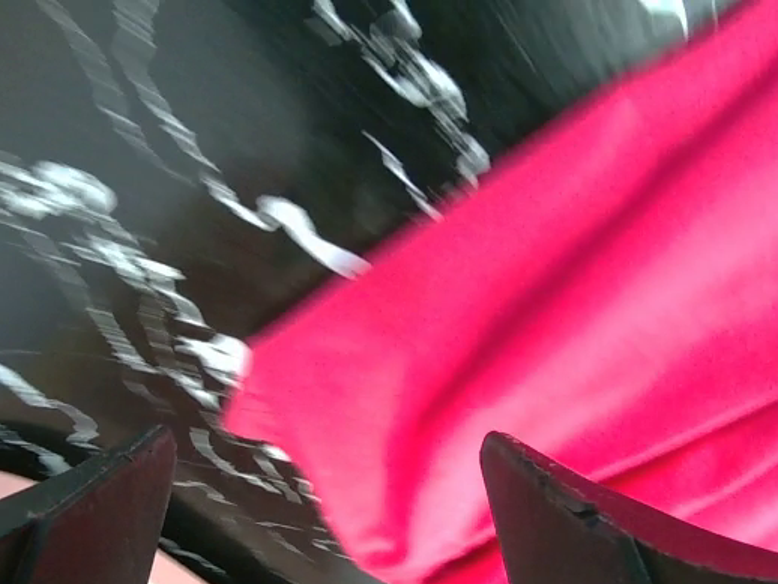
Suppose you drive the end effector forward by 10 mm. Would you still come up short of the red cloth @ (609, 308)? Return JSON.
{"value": true}
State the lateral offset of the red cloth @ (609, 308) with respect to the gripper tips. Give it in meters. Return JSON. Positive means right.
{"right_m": 0.070}
